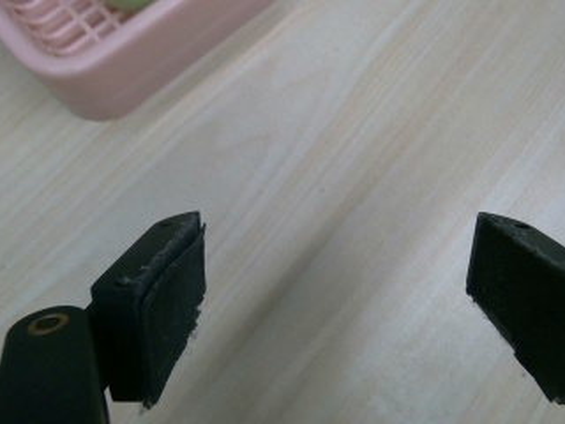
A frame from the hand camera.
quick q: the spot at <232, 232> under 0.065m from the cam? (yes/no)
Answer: No.
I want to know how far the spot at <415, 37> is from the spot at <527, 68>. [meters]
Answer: 0.054
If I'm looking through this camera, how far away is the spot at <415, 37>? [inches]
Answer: 6.9
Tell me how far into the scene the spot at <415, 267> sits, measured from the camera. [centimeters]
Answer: 15.4
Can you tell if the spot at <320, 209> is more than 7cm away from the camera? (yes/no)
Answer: Yes.
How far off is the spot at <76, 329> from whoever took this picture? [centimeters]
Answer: 6.4
